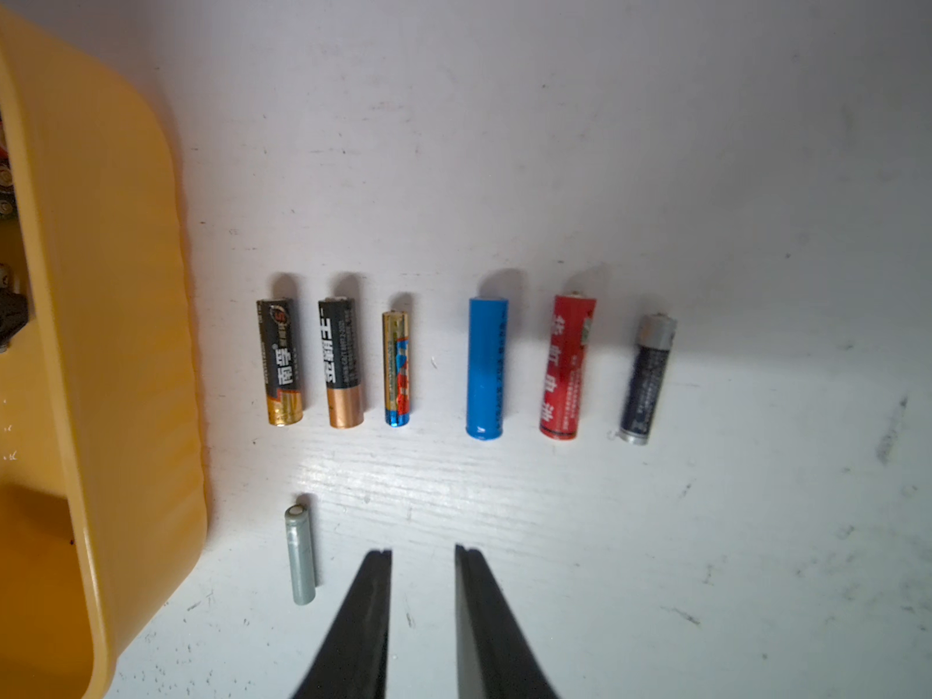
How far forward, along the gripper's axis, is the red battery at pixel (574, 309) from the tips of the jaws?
5.8 centimeters.
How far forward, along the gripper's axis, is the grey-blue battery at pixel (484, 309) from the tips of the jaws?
6.4 centimeters.
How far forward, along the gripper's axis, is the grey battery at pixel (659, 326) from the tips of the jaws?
5.6 centimeters.
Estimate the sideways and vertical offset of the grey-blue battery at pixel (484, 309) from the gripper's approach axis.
2.3 centimeters to the right, 3.8 centimeters up.
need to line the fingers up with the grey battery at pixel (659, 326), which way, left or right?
Right.
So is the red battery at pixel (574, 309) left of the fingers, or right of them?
Right.
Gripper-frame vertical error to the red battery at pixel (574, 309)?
4.1 centimeters up.
